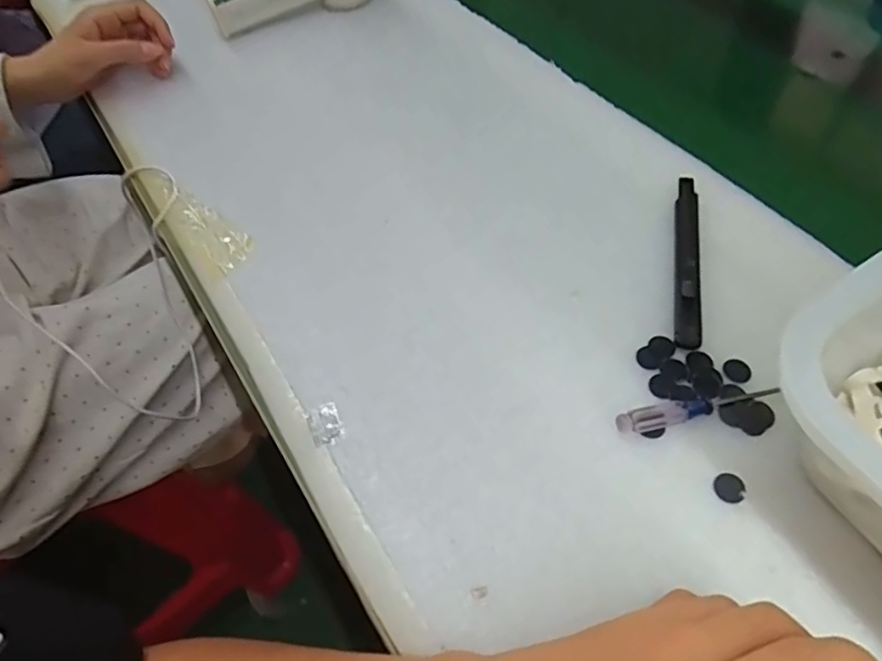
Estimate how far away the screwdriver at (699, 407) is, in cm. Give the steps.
Edge pixels: (625, 433), (776, 388)
Actual size across the line of sight ≈ 8.4 cm
Size in the image = √((776 - 625)² + (433 - 388)²) = 158 px
Focal length ≈ 600 px
Distance from the camera = focal length × actual size / size in the image = 600 × 8.4 / 158 = 31.9 cm
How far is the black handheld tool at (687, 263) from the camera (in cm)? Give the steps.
Edge pixels: (688, 177), (687, 350)
Actual size across the line of sight ≈ 10.9 cm
Size in the image = √((688 - 687)² + (350 - 177)²) = 173 px
Distance from the camera = focal length × actual size / size in the image = 600 × 10.9 / 173 = 37.8 cm
